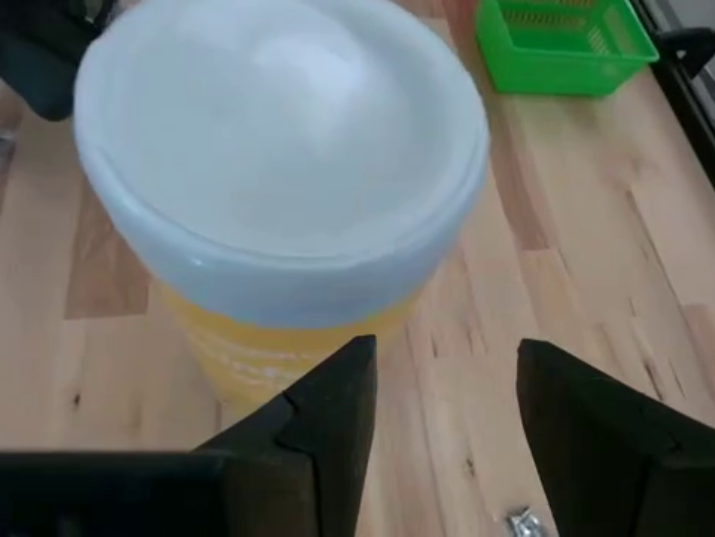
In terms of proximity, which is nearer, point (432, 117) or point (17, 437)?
point (432, 117)

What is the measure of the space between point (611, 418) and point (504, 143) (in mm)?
391

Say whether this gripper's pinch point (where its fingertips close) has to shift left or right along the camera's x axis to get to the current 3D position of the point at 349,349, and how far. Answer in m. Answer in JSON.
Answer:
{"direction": "left", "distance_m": 0.022}

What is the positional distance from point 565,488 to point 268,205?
84mm

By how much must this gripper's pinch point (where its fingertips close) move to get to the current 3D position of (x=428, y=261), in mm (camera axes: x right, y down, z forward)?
(-2, -21, 17)

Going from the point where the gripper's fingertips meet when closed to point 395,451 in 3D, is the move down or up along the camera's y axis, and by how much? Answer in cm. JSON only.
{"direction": "down", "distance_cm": 9.2}

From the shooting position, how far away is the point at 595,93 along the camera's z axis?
453 mm

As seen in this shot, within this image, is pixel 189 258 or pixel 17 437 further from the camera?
pixel 17 437

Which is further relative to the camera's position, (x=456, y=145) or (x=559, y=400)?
(x=456, y=145)

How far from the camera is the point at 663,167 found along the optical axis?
1.427 ft

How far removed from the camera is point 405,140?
12.8cm

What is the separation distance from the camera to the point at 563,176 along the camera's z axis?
412 millimetres

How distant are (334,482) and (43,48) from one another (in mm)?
294

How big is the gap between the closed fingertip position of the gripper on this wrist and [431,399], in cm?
21.5

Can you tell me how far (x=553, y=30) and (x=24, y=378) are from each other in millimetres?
550

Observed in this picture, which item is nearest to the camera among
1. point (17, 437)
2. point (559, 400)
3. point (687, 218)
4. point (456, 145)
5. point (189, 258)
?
point (559, 400)

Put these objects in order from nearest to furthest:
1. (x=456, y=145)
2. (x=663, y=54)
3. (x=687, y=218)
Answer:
(x=456, y=145)
(x=687, y=218)
(x=663, y=54)

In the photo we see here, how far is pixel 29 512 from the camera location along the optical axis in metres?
0.039

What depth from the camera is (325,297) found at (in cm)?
11.6

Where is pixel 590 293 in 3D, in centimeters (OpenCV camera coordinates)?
(18.3, 1.9, 36.2)

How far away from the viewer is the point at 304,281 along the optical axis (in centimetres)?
11.0

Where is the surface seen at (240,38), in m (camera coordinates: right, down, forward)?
(-0.031, -0.062, 0.134)

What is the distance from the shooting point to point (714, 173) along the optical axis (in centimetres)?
43.1

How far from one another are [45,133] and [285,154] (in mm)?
324

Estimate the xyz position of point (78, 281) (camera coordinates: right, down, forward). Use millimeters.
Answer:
(-174, 8, 318)

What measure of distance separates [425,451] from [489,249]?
0.159m

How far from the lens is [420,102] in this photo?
13.4 cm
